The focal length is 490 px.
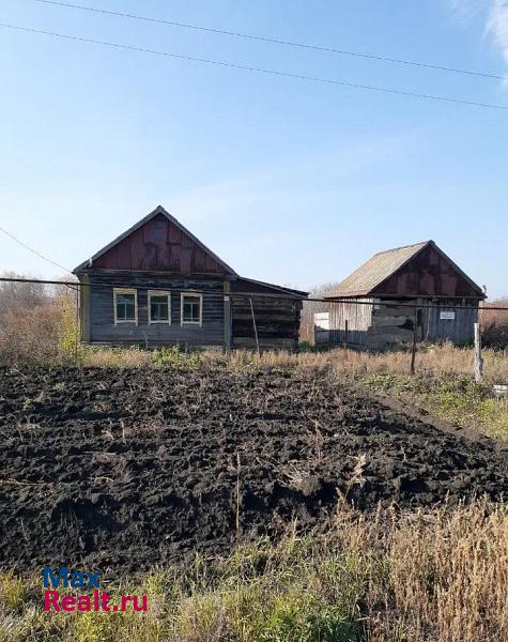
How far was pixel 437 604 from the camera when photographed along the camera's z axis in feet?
9.32

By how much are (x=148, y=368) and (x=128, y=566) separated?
8.72 meters

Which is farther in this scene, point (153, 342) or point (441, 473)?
point (153, 342)

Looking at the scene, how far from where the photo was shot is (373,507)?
4.34 meters

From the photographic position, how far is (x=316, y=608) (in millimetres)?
2719

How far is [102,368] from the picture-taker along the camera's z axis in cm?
1162

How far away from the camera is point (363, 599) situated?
2959mm

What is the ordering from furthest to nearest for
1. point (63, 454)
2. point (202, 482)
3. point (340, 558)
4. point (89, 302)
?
point (89, 302), point (63, 454), point (202, 482), point (340, 558)

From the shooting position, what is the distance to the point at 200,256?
19.3 metres

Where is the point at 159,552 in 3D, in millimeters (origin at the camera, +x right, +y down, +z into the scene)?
(-686, 1687, 3539)

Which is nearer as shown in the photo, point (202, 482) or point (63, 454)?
point (202, 482)

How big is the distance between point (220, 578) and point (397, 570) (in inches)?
44.6

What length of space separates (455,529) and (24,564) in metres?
3.06

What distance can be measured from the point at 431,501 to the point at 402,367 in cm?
942

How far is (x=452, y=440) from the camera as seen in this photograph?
21.7ft

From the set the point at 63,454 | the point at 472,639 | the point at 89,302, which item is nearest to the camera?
the point at 472,639

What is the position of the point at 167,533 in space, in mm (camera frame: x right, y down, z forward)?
(-677, 1659, 3797)

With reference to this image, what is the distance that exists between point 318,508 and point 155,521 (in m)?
1.39

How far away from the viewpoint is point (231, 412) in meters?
7.32

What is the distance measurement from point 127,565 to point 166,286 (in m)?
16.1

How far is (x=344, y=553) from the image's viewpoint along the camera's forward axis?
3320mm

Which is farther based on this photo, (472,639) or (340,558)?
(340,558)

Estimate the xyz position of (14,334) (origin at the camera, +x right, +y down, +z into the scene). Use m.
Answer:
(-6.47, 0.36, 13.12)
